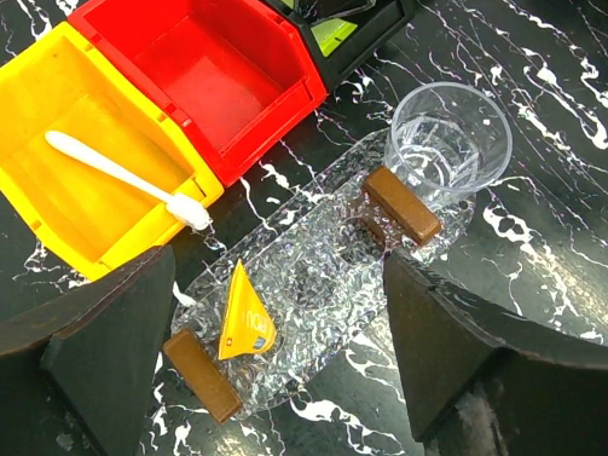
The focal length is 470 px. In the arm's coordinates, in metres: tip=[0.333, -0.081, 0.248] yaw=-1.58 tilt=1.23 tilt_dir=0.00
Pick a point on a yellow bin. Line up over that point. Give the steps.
Yellow bin: pixel (28, 121)
Spot straight below the gripper: (282, 321)
Gap right in the picture ≈ -0.226 m
Gap up in the picture ≈ 0.175 m
Picture right, in the arm's axes = (cos(yaw), sin(yaw)) = (cos(-1.58), sin(-1.58)) = (-0.009, -1.000)
Picture up, in the arm's axes = (-sin(yaw), cos(yaw)) = (1.000, -0.009)
Move = gap right × picture right + gap up × picture up = -0.226 × (-0.009, -1.000) + 0.175 × (1.000, -0.009) = (0.177, 0.224) m
Target = tip + move = (0.333, -0.081) + (0.177, 0.224) = (0.510, 0.143) m
Length of the move = √(0.177² + 0.224²) = 0.285 m
Already lined up (within 0.02 m)? 0.285 ≥ 0.02, so no
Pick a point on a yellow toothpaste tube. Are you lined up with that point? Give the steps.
Yellow toothpaste tube: pixel (247, 316)
Spot straight below the gripper: (282, 321)
Gap right in the picture ≈ -0.017 m
Gap up in the picture ≈ -0.004 m
Picture right, in the arm's axes = (cos(yaw), sin(yaw)) = (cos(-1.58), sin(-1.58)) = (-0.009, -1.000)
Picture up, in the arm's axes = (-sin(yaw), cos(yaw)) = (1.000, -0.009)
Move = gap right × picture right + gap up × picture up = -0.017 × (-0.009, -1.000) + (-0.004) × (1.000, -0.009) = (-0.004, 0.017) m
Target = tip + move = (0.333, -0.081) + (-0.004, 0.017) = (0.329, -0.064) m
Length of the move = √((-0.004)² + 0.017²) = 0.017 m
Lined up (within 0.02 m)? 0.017 < 0.02, so yes
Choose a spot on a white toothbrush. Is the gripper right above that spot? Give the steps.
White toothbrush: pixel (97, 160)
Spot straight below the gripper: (282, 321)
Gap right in the picture ≈ -0.154 m
Gap up in the picture ≈ 0.133 m
Picture right, in the arm's axes = (cos(yaw), sin(yaw)) = (cos(-1.58), sin(-1.58)) = (-0.009, -1.000)
Picture up, in the arm's axes = (-sin(yaw), cos(yaw)) = (1.000, -0.009)
Move = gap right × picture right + gap up × picture up = -0.154 × (-0.009, -1.000) + 0.133 × (1.000, -0.009) = (0.134, 0.153) m
Target = tip + move = (0.333, -0.081) + (0.134, 0.153) = (0.467, 0.072) m
Length of the move = √(0.134² + 0.153²) = 0.203 m
Lined up (within 0.02 m)? 0.203 ≥ 0.02, so no
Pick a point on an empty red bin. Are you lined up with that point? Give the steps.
Empty red bin: pixel (202, 62)
Spot straight below the gripper: (282, 321)
Gap right in the picture ≈ -0.078 m
Gap up in the picture ≈ 0.247 m
Picture right, in the arm's axes = (cos(yaw), sin(yaw)) = (cos(-1.58), sin(-1.58)) = (-0.009, -1.000)
Picture up, in the arm's axes = (-sin(yaw), cos(yaw)) = (1.000, -0.009)
Move = gap right × picture right + gap up × picture up = -0.078 × (-0.009, -1.000) + 0.247 × (1.000, -0.009) = (0.248, 0.076) m
Target = tip + move = (0.333, -0.081) + (0.248, 0.076) = (0.581, -0.005) m
Length of the move = √(0.248² + 0.076²) = 0.259 m
Lined up (within 0.02 m)? 0.259 ≥ 0.02, so no
